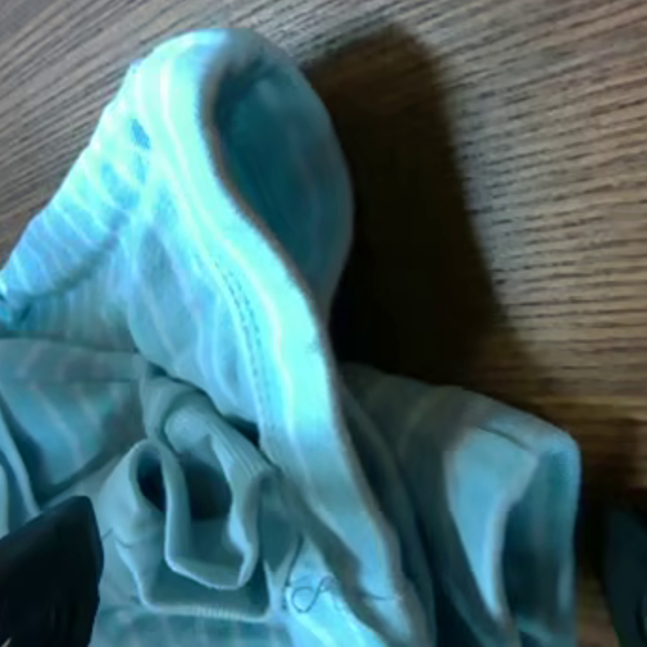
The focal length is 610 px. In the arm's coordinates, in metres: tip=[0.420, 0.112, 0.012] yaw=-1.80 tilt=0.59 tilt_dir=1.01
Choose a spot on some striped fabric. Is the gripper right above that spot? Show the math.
Striped fabric: pixel (336, 502)
Where the gripper would land: (364, 530)
Error right in the picture ≈ -0.002 m
Error up in the picture ≈ 0.008 m
Picture right, in the arm's axes = (cos(yaw), sin(yaw)) = (cos(-1.80), sin(-1.80)) = (-0.227, -0.974)
Picture up, in the arm's axes = (-sin(yaw), cos(yaw)) = (0.974, -0.227)
Move = error right × picture right + error up × picture up = -0.002 × (-0.227, -0.974) + 0.008 × (0.974, -0.227) = (0.008, 0.000) m
Target = tip + move = (0.420, 0.112) + (0.008, 0.000) = (0.428, 0.112) m
Length of the move = √(0.008² + 0.000²) = 0.008 m
Lined up (within 0.02 m)? 0.008 < 0.02, so yes
